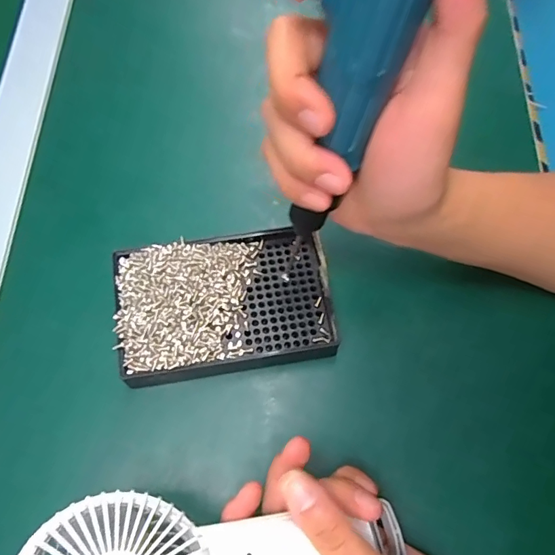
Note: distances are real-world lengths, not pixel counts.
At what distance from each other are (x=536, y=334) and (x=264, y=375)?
184 mm

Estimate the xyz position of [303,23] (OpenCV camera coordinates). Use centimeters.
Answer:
(1.1, -10.4, 20.6)

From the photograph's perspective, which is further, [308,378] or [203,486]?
[308,378]

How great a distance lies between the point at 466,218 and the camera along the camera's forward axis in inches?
9.84

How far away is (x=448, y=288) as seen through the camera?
32.5 cm

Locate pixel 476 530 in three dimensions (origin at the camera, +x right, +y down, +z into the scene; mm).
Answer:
(115, 147, 251)

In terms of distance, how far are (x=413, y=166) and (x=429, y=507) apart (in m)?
0.192

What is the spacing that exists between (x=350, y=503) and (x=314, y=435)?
6.7 cm

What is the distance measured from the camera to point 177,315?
0.290 meters

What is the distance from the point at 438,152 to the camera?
0.203 meters

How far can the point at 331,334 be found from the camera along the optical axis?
295mm

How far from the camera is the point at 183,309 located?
29.3 cm

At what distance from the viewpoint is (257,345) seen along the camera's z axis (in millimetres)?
294

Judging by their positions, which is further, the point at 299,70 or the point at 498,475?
the point at 498,475

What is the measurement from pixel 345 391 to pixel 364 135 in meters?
0.159

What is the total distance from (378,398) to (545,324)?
12.6 cm

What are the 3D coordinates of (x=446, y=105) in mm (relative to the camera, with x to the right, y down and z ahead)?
(67, -66, 192)

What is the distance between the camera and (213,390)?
11.79 inches

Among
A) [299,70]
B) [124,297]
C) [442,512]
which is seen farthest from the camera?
[124,297]

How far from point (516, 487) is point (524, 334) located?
10.0cm

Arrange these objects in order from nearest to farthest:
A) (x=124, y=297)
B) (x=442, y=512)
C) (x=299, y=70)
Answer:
1. (x=299, y=70)
2. (x=442, y=512)
3. (x=124, y=297)

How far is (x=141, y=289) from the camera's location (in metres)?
0.294

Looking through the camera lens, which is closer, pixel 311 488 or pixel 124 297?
pixel 311 488
